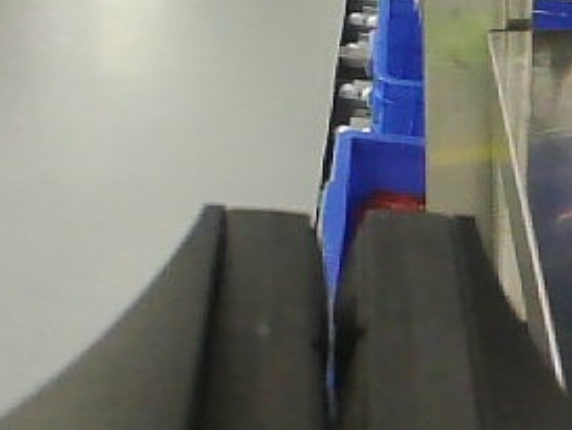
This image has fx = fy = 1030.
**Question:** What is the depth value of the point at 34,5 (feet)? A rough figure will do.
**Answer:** 9 feet

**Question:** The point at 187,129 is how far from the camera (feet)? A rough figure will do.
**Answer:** 7 feet

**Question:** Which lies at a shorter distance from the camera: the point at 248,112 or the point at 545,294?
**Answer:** The point at 545,294

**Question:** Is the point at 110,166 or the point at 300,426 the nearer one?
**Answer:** The point at 300,426

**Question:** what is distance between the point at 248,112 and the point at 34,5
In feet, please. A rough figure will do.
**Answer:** 3 feet

